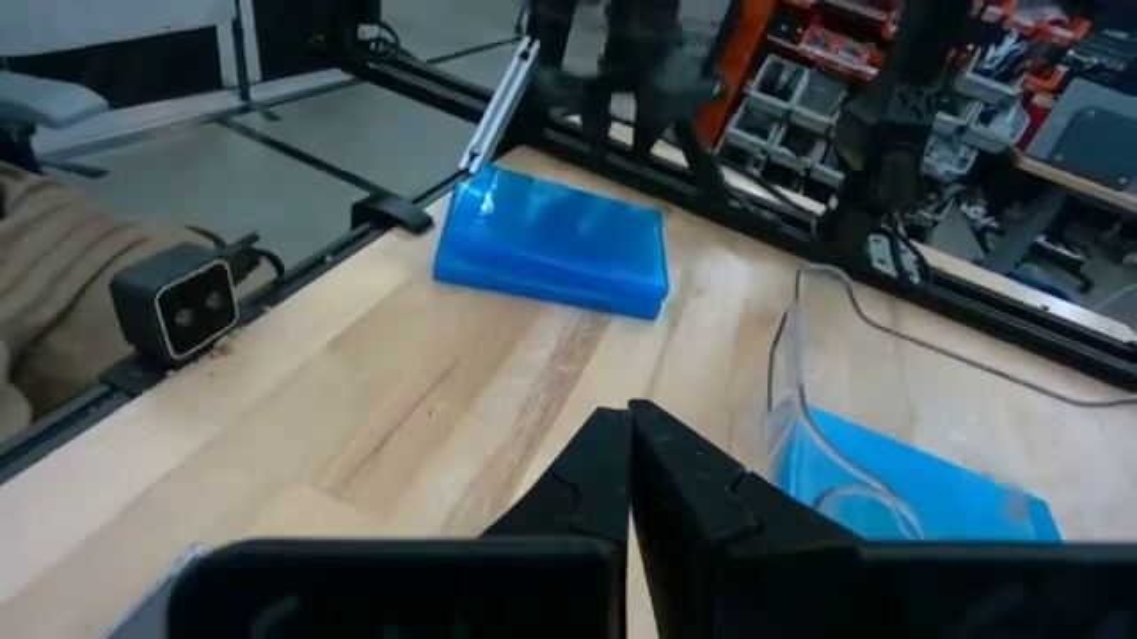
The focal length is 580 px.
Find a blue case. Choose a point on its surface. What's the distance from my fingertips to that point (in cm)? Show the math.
Where the fingertips would meet: at (628, 421), depth: about 10.9 cm
Blue case: at (542, 240), depth: about 43.9 cm
Forward = object depth - fingertip depth = 43.9 - 10.9 = 33.0 cm
Right of the fingertips: about -3.4 cm
Down from the fingertips: about -8.2 cm
Distance = sqrt(forward^2 + right^2 + down^2) = sqrt(33.0^2 + (-3.4)^2 + (-8.2)^2) = 34.2 cm
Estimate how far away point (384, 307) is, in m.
0.377
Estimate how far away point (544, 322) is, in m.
0.408
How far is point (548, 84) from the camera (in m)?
0.466
